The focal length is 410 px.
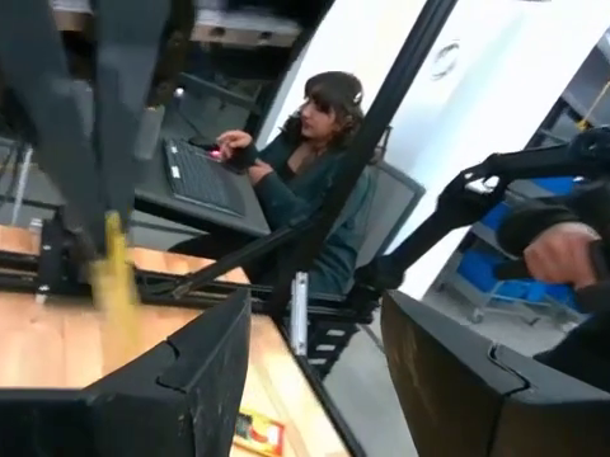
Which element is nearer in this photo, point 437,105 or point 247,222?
point 247,222

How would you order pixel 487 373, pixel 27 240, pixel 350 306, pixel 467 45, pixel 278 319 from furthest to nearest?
1. pixel 467 45
2. pixel 350 306
3. pixel 278 319
4. pixel 27 240
5. pixel 487 373

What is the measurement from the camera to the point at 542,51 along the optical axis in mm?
2548

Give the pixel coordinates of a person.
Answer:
[308, 160]

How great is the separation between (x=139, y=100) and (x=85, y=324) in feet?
1.776

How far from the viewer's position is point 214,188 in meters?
1.038

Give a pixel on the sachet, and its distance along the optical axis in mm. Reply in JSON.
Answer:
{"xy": [115, 279], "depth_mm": 115}

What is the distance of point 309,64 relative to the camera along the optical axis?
2947mm

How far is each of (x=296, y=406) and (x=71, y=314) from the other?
360 millimetres

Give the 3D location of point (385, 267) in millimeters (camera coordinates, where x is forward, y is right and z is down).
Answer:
(876, 168, 82)

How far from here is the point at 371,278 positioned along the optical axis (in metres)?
0.910

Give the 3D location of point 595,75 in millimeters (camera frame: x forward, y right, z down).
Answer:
(3197, 2167, -1145)

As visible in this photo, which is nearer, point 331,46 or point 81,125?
point 81,125

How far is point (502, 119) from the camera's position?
8.803 ft

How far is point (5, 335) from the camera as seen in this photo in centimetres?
48.2

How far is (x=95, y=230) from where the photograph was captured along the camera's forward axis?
11.4 cm

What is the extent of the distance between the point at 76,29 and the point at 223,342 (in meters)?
0.121

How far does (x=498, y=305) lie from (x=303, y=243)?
153.07 inches

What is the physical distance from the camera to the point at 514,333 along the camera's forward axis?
3.734 m
